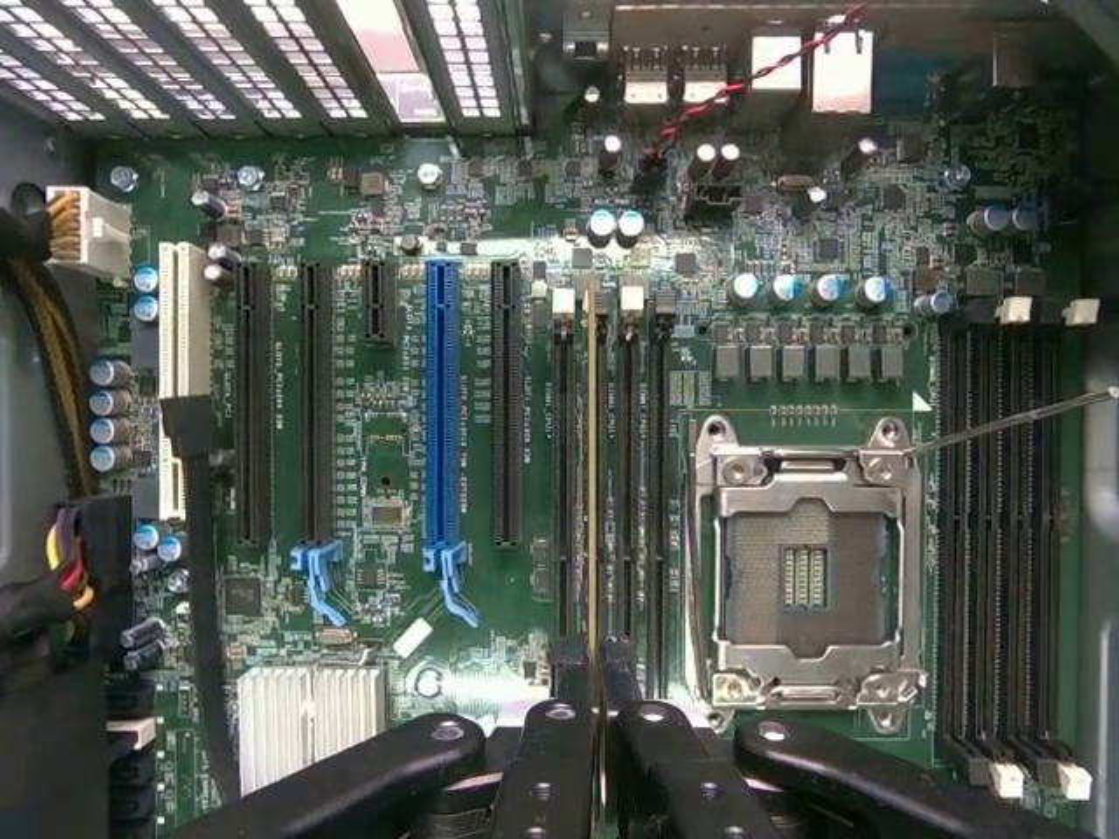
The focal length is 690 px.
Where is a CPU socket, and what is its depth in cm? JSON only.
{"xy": [813, 537], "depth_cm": 22.0}
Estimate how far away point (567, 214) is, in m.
0.22
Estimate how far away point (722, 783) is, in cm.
8.6
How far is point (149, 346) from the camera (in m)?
0.22
